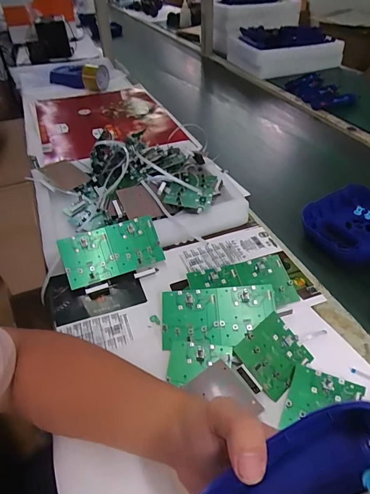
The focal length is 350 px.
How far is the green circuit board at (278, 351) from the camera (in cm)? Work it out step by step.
Edge pixels: (245, 335), (289, 386)
True size ≈ 8.1 cm
Apparent size = √((289 - 245)² + (386 - 335)²) = 67 px
Distance = focal length · true size / apparent size = 350 · 8.1 / 67 = 42.3 cm
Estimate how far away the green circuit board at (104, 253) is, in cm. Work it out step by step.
Edge pixels: (63, 266), (157, 235)
True size ≈ 15.6 cm
Apparent size = √((157 - 63)² + (266 - 235)²) = 99 px
Distance = focal length · true size / apparent size = 350 · 15.6 / 99 = 55.2 cm
